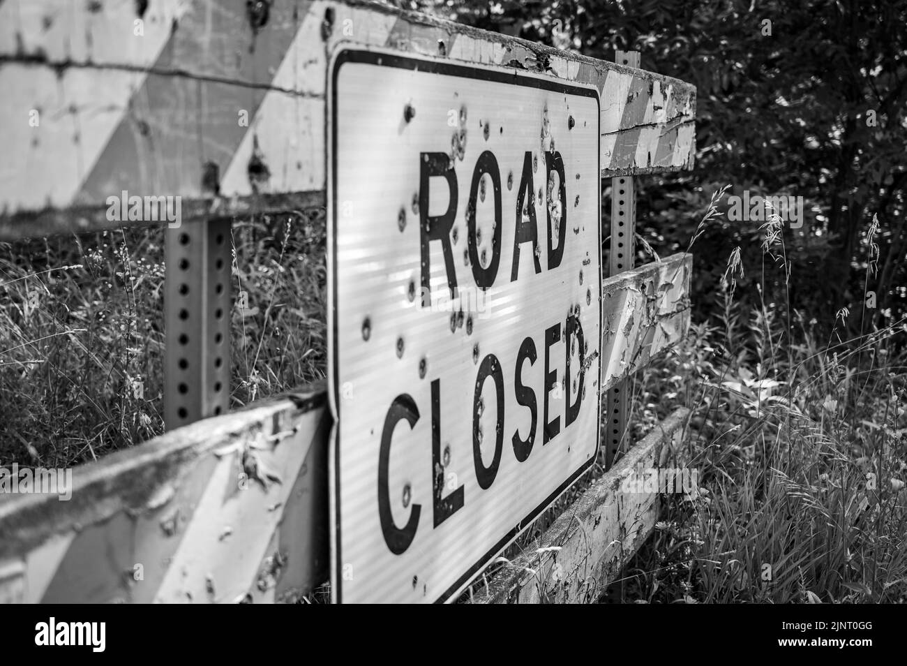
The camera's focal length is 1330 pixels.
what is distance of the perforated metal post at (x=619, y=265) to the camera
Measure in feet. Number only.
9.5

